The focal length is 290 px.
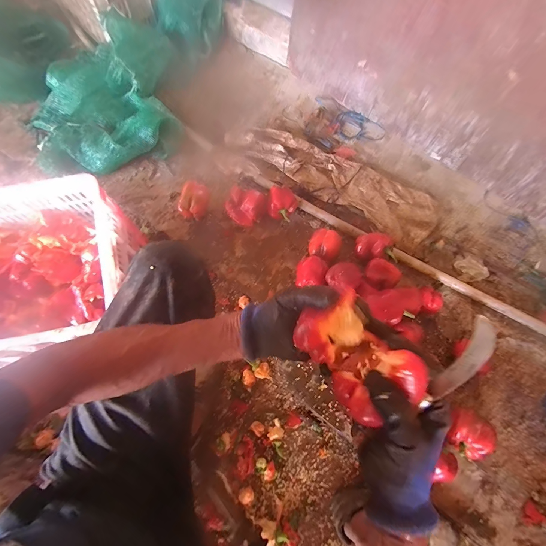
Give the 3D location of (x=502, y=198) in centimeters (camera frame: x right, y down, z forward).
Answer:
(81.5, -26.5, 103.6)

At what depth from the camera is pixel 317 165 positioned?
1.05 metres

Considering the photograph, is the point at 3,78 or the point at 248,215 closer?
the point at 248,215

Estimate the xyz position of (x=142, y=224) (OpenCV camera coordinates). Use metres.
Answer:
(-0.427, -0.158, 0.958)

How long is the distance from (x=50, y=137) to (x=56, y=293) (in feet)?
2.28

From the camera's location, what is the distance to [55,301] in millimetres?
654

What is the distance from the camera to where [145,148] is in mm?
1033

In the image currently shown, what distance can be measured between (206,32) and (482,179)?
121.3cm

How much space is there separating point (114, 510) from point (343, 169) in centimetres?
105.3

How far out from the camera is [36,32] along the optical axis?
4.204 feet

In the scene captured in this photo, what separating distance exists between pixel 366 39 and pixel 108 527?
4.464ft

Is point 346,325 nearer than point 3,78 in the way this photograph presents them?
Yes

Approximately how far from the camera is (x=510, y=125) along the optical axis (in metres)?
0.89

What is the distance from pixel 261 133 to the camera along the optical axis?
1058 millimetres

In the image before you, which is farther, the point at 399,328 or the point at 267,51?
the point at 267,51

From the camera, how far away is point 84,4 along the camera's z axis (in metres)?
1.17

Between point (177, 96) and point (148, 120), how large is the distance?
30.4 centimetres

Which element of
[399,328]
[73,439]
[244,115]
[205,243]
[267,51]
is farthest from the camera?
[267,51]

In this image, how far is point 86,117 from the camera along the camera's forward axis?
107.7 centimetres

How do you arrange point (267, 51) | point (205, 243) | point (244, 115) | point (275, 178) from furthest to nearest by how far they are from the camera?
point (267, 51) → point (244, 115) → point (275, 178) → point (205, 243)

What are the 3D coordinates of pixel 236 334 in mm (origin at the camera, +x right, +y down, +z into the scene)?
(-46, 79, 371)

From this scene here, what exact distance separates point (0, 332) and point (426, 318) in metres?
1.01

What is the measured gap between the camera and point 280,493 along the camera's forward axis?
671 mm
